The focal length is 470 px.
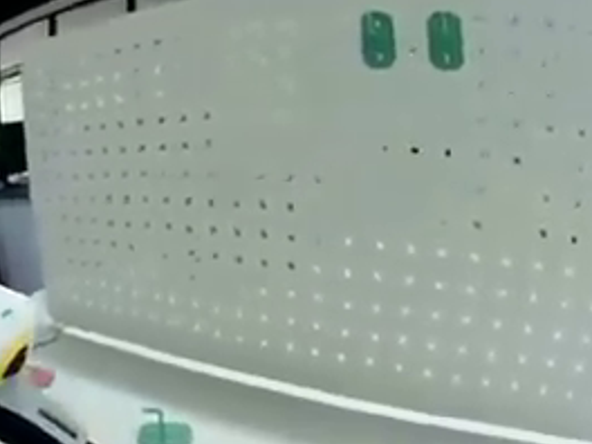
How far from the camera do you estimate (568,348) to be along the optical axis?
32.6cm

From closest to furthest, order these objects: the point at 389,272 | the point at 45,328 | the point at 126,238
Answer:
the point at 389,272 < the point at 126,238 < the point at 45,328

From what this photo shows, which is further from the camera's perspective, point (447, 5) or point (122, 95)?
point (122, 95)

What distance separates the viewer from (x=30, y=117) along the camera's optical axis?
50.3 cm

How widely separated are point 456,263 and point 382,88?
5.65 inches

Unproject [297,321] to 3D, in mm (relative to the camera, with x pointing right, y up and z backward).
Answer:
(2, -88, -415)

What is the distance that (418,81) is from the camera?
33.9 centimetres

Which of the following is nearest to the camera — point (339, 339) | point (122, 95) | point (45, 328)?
point (339, 339)

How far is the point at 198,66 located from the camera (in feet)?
1.327

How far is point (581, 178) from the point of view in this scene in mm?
304

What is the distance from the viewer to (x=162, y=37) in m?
0.413

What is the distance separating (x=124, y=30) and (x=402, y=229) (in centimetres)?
32.5

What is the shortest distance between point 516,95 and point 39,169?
0.509 meters

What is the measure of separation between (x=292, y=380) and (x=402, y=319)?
0.125 meters

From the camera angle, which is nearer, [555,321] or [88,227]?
[555,321]

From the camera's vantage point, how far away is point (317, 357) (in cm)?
41.4

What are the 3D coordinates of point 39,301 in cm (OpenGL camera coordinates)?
(-39.9, -11.7, -65.6)

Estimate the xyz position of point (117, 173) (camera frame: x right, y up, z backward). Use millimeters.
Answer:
(-181, 53, -463)

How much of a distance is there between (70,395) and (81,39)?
377 mm

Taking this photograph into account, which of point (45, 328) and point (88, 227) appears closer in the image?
point (88, 227)

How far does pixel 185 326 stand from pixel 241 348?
67 millimetres

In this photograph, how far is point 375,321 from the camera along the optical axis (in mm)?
388

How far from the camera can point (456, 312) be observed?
360 mm
